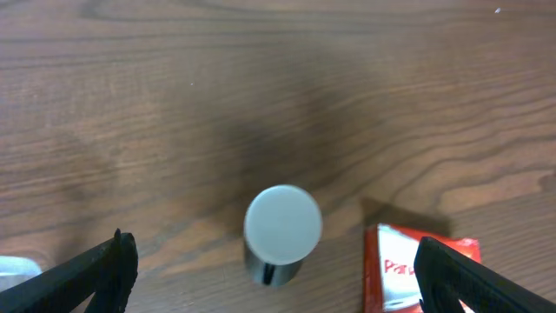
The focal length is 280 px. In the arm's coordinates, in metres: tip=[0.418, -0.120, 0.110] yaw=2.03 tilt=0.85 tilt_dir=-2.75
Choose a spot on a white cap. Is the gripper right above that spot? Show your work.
White cap: at (282, 227)
Spot straight below the gripper: (273, 260)
Error right in the image: about 0.003 m
Error up in the image: about 0.012 m
Image right, in the arm's axes = (cos(yaw), sin(yaw)) = (cos(2.03), sin(2.03)) = (-0.443, 0.896)
Image up, in the arm's axes = (-sin(yaw), cos(yaw)) = (-0.896, -0.443)
Move = error right * image right + error up * image up = 0.003 * (-0.443, 0.896) + 0.012 * (-0.896, -0.443) = (-0.012, -0.003) m
Target = tip + move = (0.418, -0.120) + (-0.012, -0.003) = (0.406, -0.123) m
Distance to move = sqrt((-0.012)^2 + (-0.003)^2) = 0.012 m
Lined up (within 0.02 m)? 0.012 < 0.02, so yes
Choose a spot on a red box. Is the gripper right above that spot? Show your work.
Red box: at (391, 286)
Spot straight below the gripper: (273, 260)
Error right in the image: about 0.079 m
Error up in the image: about -0.010 m
Image right, in the arm's axes = (cos(yaw), sin(yaw)) = (cos(2.03), sin(2.03)) = (-0.443, 0.896)
Image up, in the arm's axes = (-sin(yaw), cos(yaw)) = (-0.896, -0.443)
Move = error right * image right + error up * image up = 0.079 * (-0.443, 0.896) + (-0.010) * (-0.896, -0.443) = (-0.026, 0.075) m
Target = tip + move = (0.418, -0.120) + (-0.026, 0.075) = (0.392, -0.045) m
Distance to move = sqrt((-0.026)^2 + 0.075^2) = 0.079 m
Lined up (within 0.02 m)? 0.079 >= 0.02, so no
